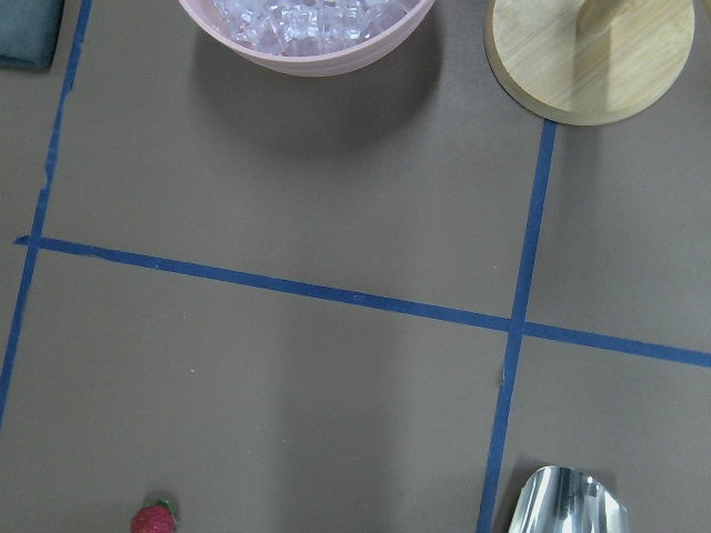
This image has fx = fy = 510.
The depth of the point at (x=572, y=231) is 0.382 m.
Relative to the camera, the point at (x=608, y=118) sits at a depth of 0.379 m.
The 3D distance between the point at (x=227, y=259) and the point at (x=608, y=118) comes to 0.309 m.
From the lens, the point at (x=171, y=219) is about 0.420 m away.
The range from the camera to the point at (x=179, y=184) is 0.421 m.
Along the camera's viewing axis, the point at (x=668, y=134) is 0.379 m out.
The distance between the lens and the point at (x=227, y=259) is 0.412 m.
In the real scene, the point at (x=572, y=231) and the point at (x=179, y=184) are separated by 0.311 m, point to point.
